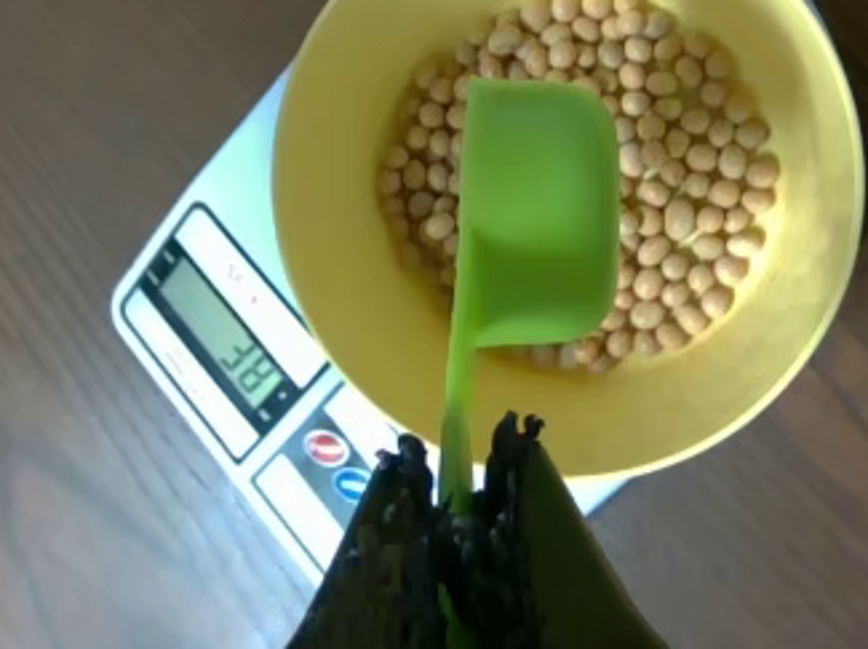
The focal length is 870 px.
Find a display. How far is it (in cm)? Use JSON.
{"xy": [198, 308], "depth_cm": 27.9}
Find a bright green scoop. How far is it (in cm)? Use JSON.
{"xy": [538, 161], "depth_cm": 12.7}
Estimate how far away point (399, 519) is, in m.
0.082
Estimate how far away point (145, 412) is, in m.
0.308
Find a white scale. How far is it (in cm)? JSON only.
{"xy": [295, 431], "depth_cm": 26.7}
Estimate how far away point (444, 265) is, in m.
0.216
